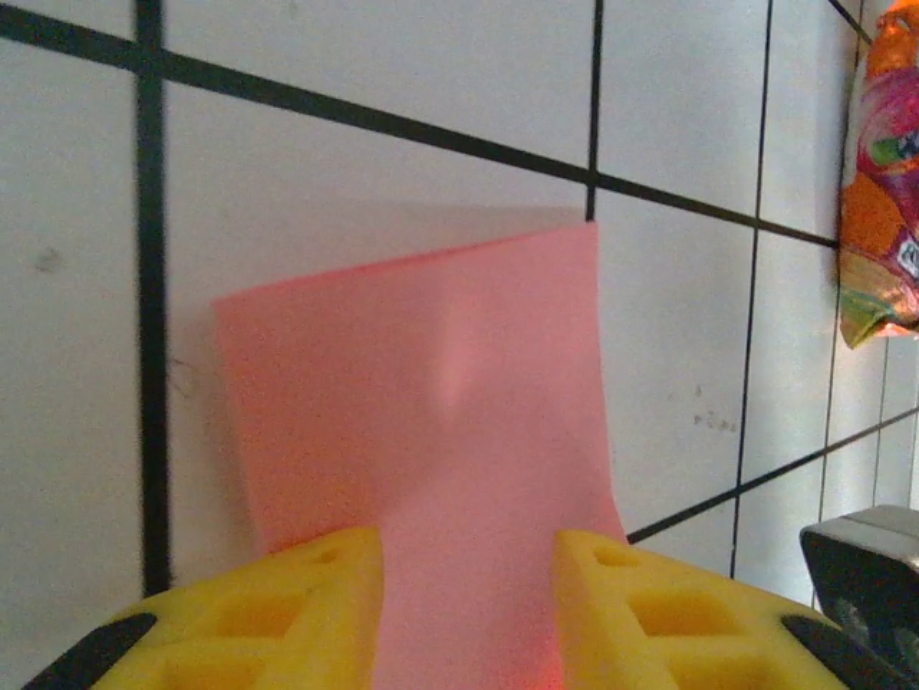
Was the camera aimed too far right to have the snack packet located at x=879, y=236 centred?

no

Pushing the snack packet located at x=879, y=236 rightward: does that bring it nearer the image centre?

no

